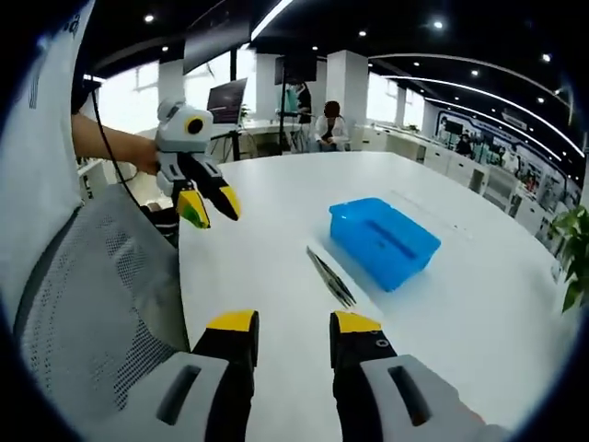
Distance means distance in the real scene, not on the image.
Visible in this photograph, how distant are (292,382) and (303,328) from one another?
0.067 meters

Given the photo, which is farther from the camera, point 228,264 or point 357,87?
point 357,87

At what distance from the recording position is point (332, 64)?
3168 mm

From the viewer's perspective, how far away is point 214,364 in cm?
5.3

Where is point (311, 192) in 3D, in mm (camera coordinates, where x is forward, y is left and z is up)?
(494, -39, 84)

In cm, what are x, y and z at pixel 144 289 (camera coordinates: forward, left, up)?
(19.0, 20.1, -8.5)

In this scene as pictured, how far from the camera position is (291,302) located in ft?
0.752

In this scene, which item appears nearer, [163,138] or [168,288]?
[163,138]

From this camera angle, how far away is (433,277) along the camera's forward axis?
0.256 metres

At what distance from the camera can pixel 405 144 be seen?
8.982 ft

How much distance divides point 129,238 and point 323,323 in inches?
11.12

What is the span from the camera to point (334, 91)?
345.8 centimetres

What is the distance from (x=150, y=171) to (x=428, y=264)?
48.5 cm

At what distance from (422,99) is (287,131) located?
5.619 metres

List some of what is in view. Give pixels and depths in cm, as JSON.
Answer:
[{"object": "container", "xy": [385, 241], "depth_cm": 33.4}, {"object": "tweezers", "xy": [331, 276], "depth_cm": 26.7}]

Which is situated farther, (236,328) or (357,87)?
(357,87)

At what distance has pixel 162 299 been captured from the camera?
8.30 inches

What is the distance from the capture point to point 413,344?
0.168 metres
